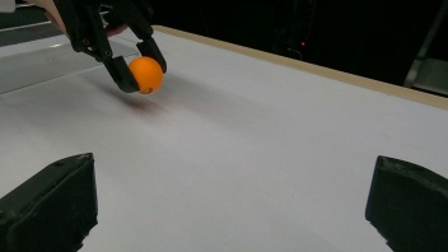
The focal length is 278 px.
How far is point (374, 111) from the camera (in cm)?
32.3
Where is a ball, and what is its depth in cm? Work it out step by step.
Location: (145, 74)
Endpoints: (140, 56), (155, 91)
Apparent span = √((155 − 140)² + (91 − 56)²) = 38 px
Actual span ≈ 4.0 cm
Distance from the camera = focal length × actual span / apparent span = 278 × 4.0 / 38 = 29.3 cm
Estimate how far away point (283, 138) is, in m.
0.280
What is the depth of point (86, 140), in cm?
27.9
